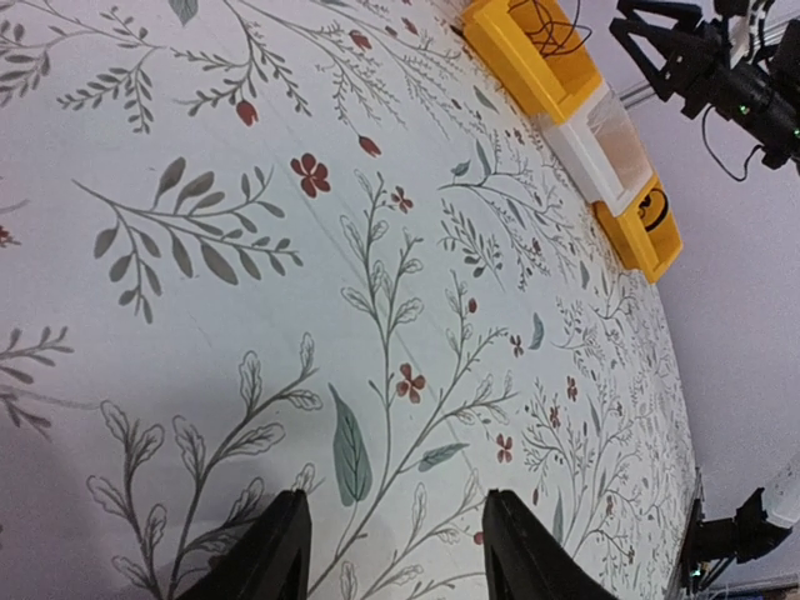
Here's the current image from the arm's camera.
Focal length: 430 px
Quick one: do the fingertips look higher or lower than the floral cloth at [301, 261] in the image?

lower

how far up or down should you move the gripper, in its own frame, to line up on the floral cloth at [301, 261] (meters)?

0.041m up

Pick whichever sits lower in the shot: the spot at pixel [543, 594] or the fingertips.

the spot at pixel [543, 594]

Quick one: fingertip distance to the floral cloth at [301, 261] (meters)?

approx. 0.076m

